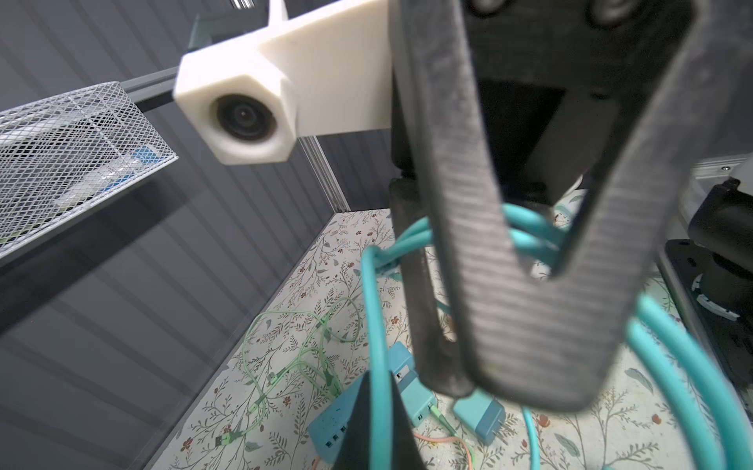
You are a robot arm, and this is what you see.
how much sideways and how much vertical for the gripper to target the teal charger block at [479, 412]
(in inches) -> right 4.7, down 8.6
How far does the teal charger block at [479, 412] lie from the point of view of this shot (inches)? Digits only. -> 11.9
